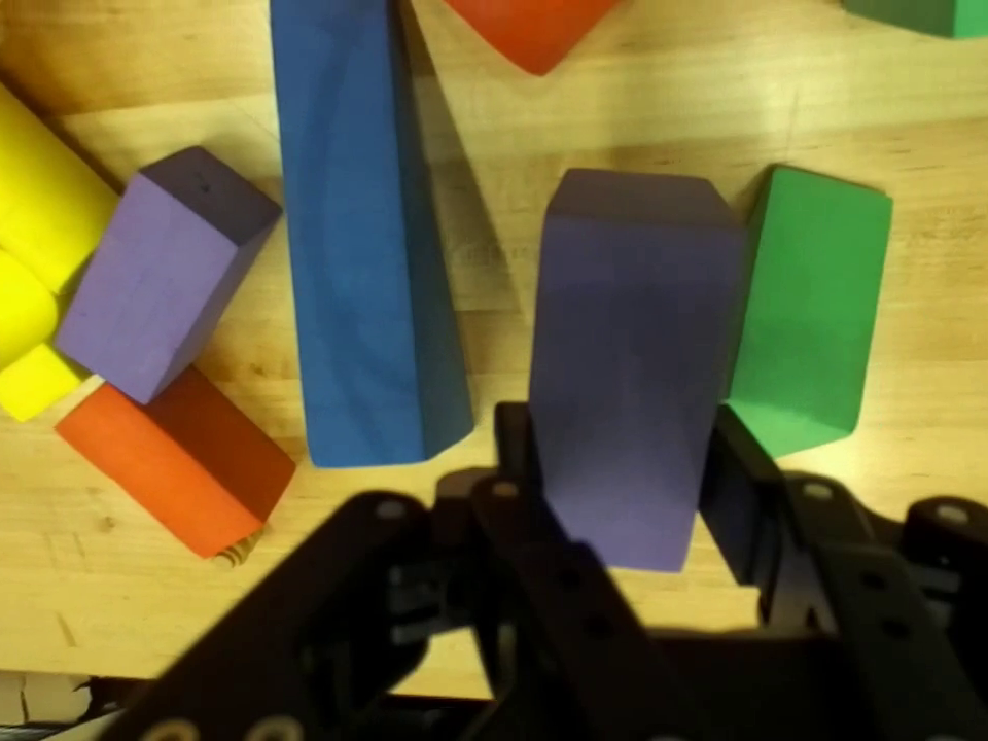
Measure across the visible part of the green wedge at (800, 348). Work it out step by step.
Real size: about 8.4 cm
Endpoints: (784, 455), (827, 176)
Size in the image = sqrt((827 - 784)^2 + (455 - 176)^2) = 282 px
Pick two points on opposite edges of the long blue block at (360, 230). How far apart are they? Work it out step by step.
Real size: about 4.6 cm
Endpoints: (288, 237), (436, 223)
Size in the image = sqrt((436 - 288)^2 + (237 - 223)^2) = 149 px
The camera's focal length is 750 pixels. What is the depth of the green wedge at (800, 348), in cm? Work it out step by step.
Depth = focal length * real size / size in the image = 750 * 8.4 / 282 = 22.3 cm
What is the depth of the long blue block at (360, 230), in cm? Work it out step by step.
Depth = focal length * real size / size in the image = 750 * 4.6 / 149 = 23.2 cm
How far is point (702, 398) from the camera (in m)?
0.14
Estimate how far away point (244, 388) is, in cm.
30.0
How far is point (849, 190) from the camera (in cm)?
22.2
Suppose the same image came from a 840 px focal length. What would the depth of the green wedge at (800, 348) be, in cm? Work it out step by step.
Depth = focal length * real size / size in the image = 840 * 8.4 / 282 = 25.0 cm
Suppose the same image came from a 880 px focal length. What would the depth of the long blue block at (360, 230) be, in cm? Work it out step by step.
Depth = focal length * real size / size in the image = 880 * 4.6 / 149 = 27.2 cm
